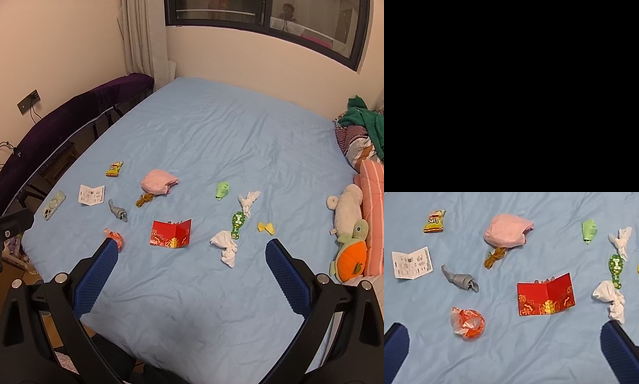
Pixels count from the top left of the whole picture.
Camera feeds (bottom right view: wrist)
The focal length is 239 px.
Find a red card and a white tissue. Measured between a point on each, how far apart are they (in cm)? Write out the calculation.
Red card: pixel (546, 295), depth ≈ 63.0 cm
White tissue: pixel (610, 297), depth ≈ 59.8 cm
Offset in the image plane ≈ 17.6 cm
Depth offset = 63.0 − 59.8 = 3.2 cm
Straight-line distance = √(offset in the image plane² + depth offset²) = √(17.6² + 3.2²) = 17.9 cm
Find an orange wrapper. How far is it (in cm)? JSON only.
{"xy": [468, 322], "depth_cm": 57.2}
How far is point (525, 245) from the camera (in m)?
0.700
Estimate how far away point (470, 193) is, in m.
0.808
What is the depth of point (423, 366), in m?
0.554
